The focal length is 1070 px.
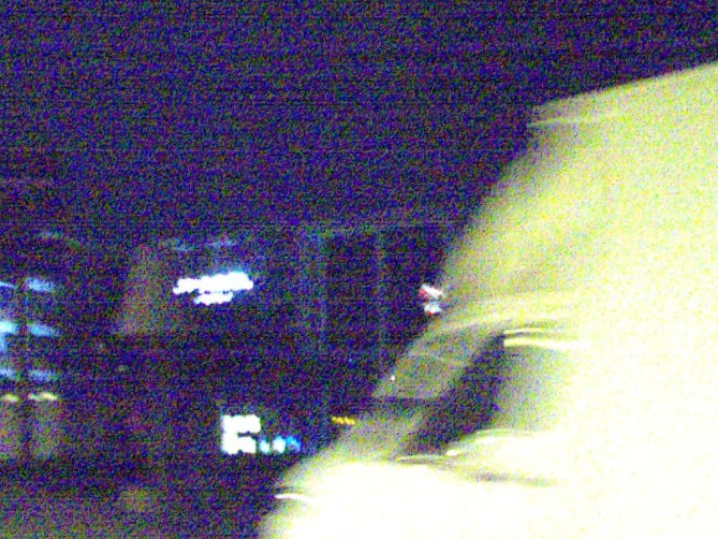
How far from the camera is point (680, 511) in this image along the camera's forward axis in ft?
16.6

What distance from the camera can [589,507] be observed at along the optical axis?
5.35m

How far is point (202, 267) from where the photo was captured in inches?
1291

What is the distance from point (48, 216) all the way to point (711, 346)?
88.7ft

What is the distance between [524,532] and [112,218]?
28957mm

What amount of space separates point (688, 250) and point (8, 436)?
30358 millimetres

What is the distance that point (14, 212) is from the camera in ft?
97.5

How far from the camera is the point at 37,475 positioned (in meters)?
28.5

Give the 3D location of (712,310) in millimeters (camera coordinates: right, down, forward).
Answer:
(1648, 203, 5126)

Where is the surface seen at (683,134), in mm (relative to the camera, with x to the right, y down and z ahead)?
(1543, -607, 5324)

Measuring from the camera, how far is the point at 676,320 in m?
5.23

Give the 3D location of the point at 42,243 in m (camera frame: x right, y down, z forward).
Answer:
(-8.86, -0.69, 29.76)

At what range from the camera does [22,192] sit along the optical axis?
2989 cm

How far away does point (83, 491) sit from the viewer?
2943 centimetres

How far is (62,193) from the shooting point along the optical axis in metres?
30.2

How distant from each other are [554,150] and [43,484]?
25.4 meters

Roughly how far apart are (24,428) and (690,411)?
88.8 ft

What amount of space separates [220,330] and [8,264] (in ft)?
20.1
